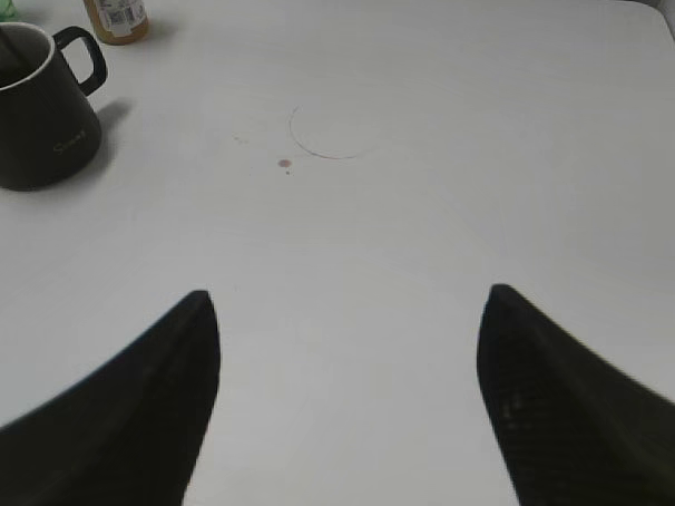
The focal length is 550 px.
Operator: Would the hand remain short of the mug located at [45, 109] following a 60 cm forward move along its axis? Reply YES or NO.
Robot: NO.
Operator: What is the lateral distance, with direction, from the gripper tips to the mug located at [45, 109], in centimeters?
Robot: left 20.1
